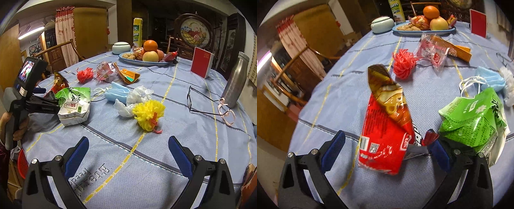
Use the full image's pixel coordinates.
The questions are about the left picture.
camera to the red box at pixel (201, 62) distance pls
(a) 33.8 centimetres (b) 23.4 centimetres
(a)
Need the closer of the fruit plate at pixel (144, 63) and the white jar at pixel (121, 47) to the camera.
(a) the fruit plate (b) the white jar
(a)
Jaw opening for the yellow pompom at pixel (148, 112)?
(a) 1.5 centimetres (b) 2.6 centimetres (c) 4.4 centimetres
(c)
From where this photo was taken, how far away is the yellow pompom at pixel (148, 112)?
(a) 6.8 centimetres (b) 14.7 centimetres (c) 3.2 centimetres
(b)
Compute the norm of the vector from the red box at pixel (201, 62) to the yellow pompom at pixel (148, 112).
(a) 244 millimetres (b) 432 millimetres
(b)
